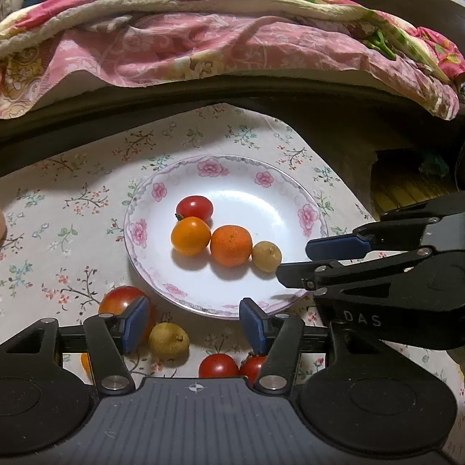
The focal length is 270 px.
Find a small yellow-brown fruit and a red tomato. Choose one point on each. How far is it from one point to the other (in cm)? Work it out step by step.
Small yellow-brown fruit: pixel (267, 256), depth ≈ 22.0 cm
Red tomato: pixel (195, 208), depth ≈ 24.5 cm
Difference across the image ≈ 7.4 cm
Depth difference = 24.5 - 22.0 = 2.5 cm
Straight-line distance = √(difference across the image² + depth difference²) = √(7.4² + 2.5²) = 7.8 cm
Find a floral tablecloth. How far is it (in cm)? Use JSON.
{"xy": [53, 222], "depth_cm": 27.2}
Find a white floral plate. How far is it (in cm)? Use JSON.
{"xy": [282, 193], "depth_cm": 27.3}
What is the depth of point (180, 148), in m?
0.351
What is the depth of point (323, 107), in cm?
42.6
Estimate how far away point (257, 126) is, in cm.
37.1
